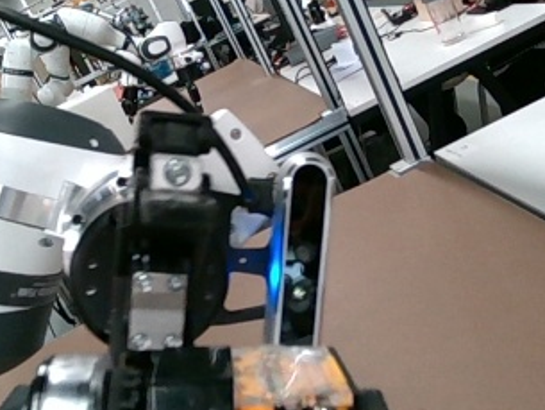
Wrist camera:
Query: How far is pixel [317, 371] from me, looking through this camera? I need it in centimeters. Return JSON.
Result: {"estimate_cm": 15.3}
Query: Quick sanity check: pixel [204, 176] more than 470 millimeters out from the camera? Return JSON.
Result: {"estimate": false}
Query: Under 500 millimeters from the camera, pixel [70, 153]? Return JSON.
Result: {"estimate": true}
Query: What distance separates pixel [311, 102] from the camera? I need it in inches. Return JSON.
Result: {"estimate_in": 84.7}
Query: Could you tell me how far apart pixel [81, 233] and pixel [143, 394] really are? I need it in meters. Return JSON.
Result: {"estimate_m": 0.203}
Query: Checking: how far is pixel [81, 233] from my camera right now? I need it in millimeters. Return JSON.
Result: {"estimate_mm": 335}
